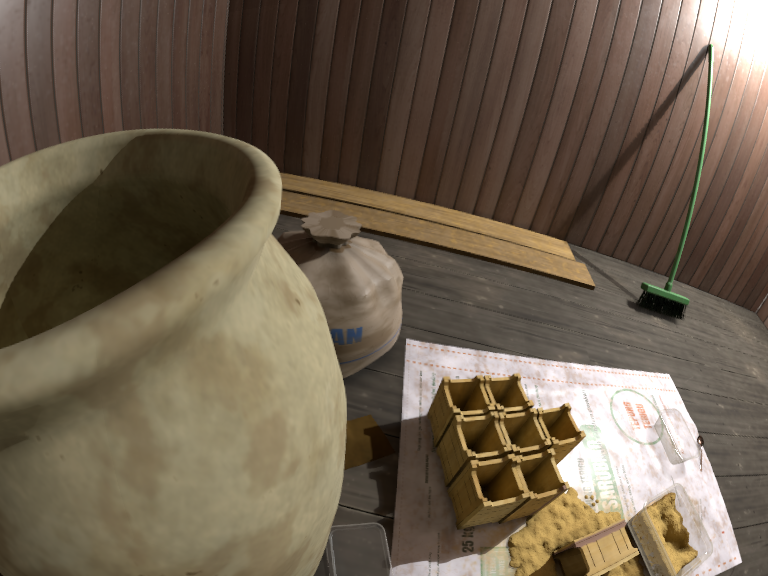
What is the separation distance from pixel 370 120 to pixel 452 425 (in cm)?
138.1

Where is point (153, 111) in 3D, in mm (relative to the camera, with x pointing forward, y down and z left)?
(1167, -709, 926)

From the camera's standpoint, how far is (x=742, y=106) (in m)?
1.031

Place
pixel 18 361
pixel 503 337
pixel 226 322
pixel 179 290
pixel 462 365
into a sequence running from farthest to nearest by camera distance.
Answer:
pixel 503 337 > pixel 462 365 > pixel 226 322 > pixel 179 290 > pixel 18 361

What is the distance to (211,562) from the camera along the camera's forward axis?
0.144m

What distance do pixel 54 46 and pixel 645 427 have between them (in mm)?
2057

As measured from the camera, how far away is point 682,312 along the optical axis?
4.162 ft

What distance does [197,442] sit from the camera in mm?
148

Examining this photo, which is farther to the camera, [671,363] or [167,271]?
[671,363]

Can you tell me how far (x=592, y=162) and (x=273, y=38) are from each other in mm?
1584

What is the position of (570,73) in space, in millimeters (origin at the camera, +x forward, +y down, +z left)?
(1249, -911, -792)

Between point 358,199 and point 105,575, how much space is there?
1.605m

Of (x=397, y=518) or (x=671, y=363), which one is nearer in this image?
(x=397, y=518)

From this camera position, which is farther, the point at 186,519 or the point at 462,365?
the point at 462,365

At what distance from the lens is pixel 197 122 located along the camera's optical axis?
148.0cm

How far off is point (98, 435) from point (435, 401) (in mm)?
705

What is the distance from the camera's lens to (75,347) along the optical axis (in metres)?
0.089

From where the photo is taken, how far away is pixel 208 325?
6.09 inches

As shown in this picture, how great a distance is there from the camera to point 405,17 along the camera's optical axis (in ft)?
4.150

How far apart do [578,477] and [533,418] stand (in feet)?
0.757

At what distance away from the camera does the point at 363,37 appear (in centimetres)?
134.7

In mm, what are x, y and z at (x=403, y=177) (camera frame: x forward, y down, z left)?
(1698, -523, -92)

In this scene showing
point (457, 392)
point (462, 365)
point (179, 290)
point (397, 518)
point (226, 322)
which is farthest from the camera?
point (462, 365)
